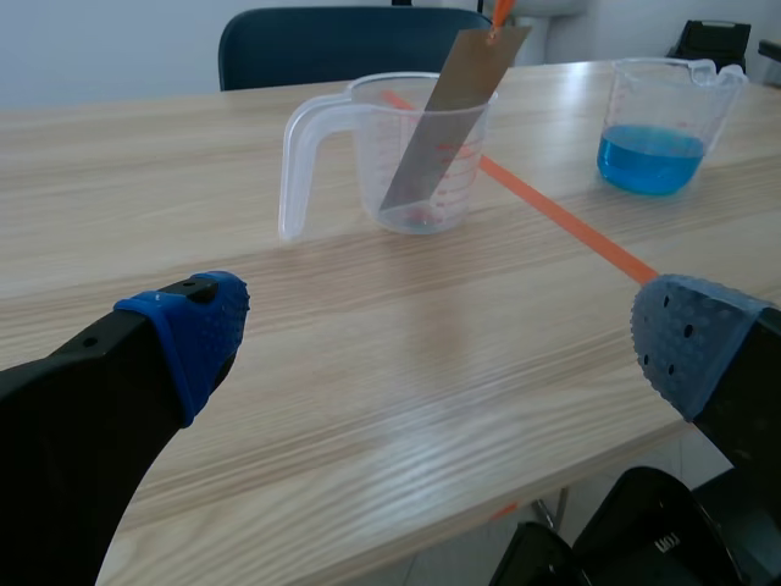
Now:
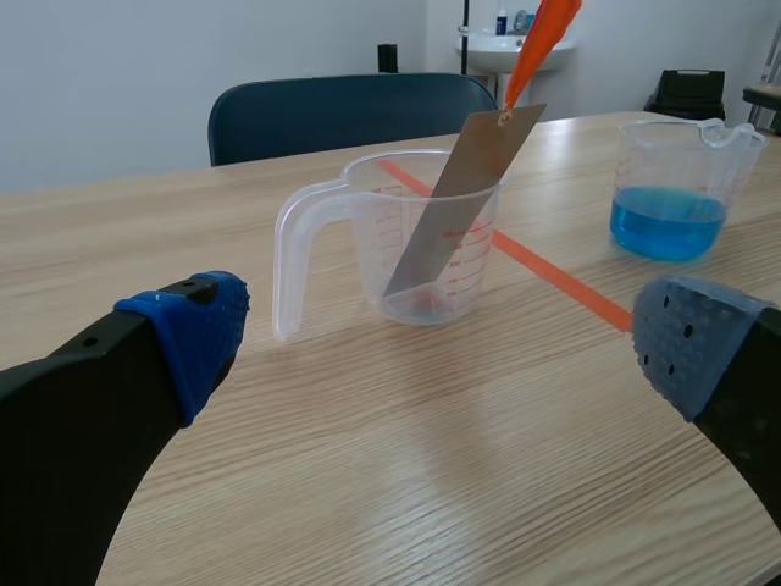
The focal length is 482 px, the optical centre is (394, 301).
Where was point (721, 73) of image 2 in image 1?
[747, 27]
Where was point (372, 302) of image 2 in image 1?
[369, 211]
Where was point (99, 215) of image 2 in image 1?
[115, 130]
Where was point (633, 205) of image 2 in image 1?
[619, 140]
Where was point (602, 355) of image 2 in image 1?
[571, 266]
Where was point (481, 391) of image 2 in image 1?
[460, 288]
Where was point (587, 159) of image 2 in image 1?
[588, 101]
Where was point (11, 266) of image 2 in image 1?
[36, 171]
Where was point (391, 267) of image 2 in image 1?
[387, 178]
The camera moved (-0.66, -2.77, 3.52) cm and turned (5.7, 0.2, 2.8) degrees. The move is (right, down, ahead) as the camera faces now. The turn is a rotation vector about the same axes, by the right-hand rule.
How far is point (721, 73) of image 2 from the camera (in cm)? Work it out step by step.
Same point in image 1: (747, 27)
Lens distortion: small
Corrected for the turn = (747, 27) rotated by (-5.7, -0.2, -2.8) degrees = (715, 72)
Disparity in x = 715 − 721 = -6 px, too small to triangulate
Estimated depth ≈ 213.7 cm
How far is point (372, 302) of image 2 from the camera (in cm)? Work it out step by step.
Same point in image 1: (369, 211)
Lens distortion: small
Corrected for the turn = (369, 211) rotated by (-5.7, -0.2, -2.8) degrees = (365, 261)
Disparity in y = 261 − 302 = -41 px
Pixels from centre = 261 − 301 = -40 px
Depth = (focal length × move down − pixels from centre × move ahead) / disparity = (482 × (-2.77) − (-40) × 3.52) / (-41) = (-1335.14 − (-140.8)) / (-41) = -1194.34 / (-41) = 29.1 cm
